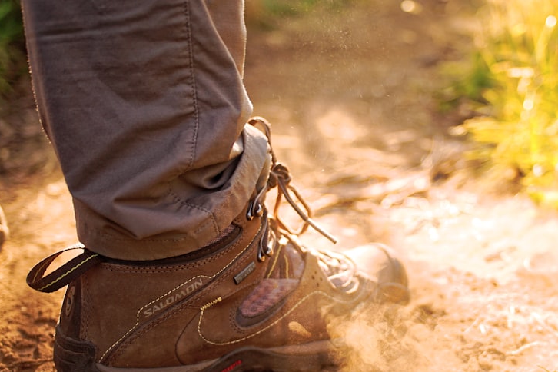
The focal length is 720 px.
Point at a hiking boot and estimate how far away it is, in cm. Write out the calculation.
Position in the image: (210, 311)
Endpoints: (54, 351), (399, 261)
Apparent size = sqrt((399 - 54)**2 + (351 - 261)**2) = 357 px
Real size ~ 28.6 cm
Depth = focal length * real size / apparent size = 720 * 28.6 / 357 = 57.7 cm
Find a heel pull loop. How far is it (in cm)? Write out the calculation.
Position in the image: (61, 271)
Endpoints: (27, 283), (97, 254)
Apparent size = sqrt((97 - 27)**2 + (283 - 254)**2) = 76 px
Real size ~ 5.7 cm
Depth = focal length * real size / apparent size = 720 * 5.7 / 76 = 54.0 cm
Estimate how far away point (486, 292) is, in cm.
75.8
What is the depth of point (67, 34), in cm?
46.1
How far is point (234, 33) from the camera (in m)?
0.50
